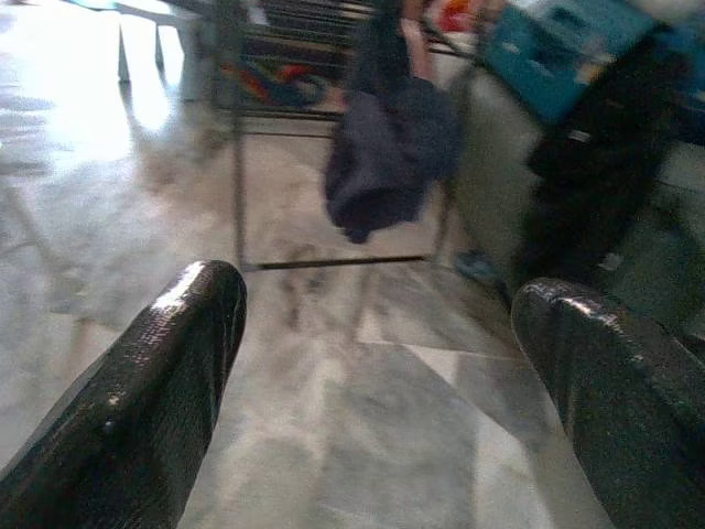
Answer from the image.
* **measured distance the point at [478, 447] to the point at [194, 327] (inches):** 37.7
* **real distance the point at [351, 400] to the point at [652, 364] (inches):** 35.4
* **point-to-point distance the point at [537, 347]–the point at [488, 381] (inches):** 39.6
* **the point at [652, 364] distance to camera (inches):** 2.6
